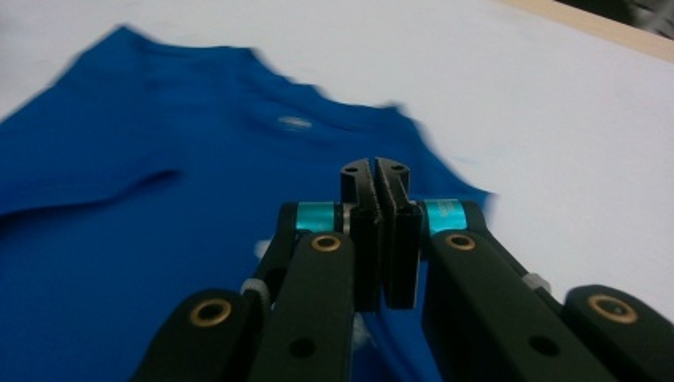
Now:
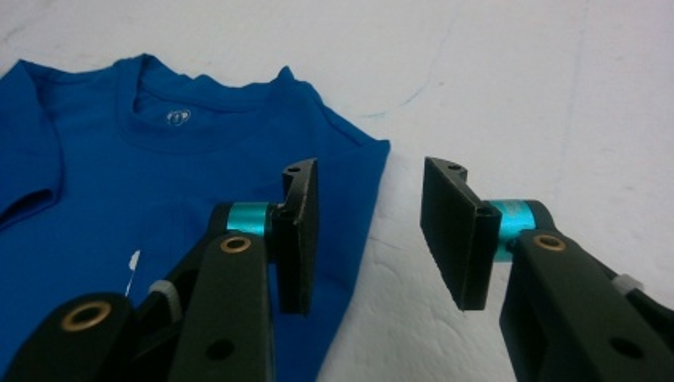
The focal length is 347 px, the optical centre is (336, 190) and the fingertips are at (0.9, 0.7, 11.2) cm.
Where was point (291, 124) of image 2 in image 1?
[400, 155]
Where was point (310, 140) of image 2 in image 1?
[419, 177]
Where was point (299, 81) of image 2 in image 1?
[406, 116]
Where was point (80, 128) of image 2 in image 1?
[188, 107]
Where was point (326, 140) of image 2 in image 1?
[437, 182]
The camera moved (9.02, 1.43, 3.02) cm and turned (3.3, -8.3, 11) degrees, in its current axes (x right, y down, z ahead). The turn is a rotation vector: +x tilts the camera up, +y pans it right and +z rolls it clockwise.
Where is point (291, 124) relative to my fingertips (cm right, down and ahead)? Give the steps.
In image 1: (400, 155)
Lens distortion: small
Corrected for the turn = (400, 155) rotated by (-3.3, 8.3, -11) degrees = (447, 157)
Shift in x = 447 - 291 = 156 px
Pixels from centre = 447 - 336 = 111 px
Depth = (focal length * move right - pixels from centre * move ahead) / shift = (347 * 9.02 - 111 * 3.02) / 156 = (3129.94 - 335.22) / 156 = 2794.72 / 156 = 17.9 cm
Right of the camera = (x - centre x) * depth / focal length = (291 - 336) * 17.9 / 347 = -2.3 cm
Down from the camera = (y - centre y) * depth / focal length = (124 - 190) * 17.9 / 347 = -3.4 cm
Offset = (right, down, depth) - fingertips = (-2.3, -3.4, 17.9) - (0.9, 0.7, 11.2) = (-3.2, -4.1, 6.7) cm
Is that point where the fingertips would close? no
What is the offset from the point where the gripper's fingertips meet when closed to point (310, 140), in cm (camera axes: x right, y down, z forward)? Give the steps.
In image 1: (419, 177)
Lens distortion: small
Corrected for the turn = (419, 177) rotated by (-3.3, 8.3, -11) degrees = (472, 176)
Shift in x = 472 - 310 = 162 px
Pixels from centre = 472 - 336 = 136 px
Depth = (focal length * move right - pixels from centre * move ahead) / shift = (347 * 9.02 - 136 * 3.02) / 162 = (3129.94 - 410.72) / 162 = 2719.22 / 162 = 16.8 cm
Right of the camera = (x - centre x) * depth / focal length = (310 - 336) * 16.8 / 347 = -1.3 cm
Down from the camera = (y - centre y) * depth / focal length = (140 - 190) * 16.8 / 347 = -2.4 cm
Offset = (right, down, depth) - fingertips = (-1.3, -2.4, 16.8) - (0.9, 0.7, 11.2) = (-2.2, -3.1, 5.6) cm
Is that point where the fingertips would close? no
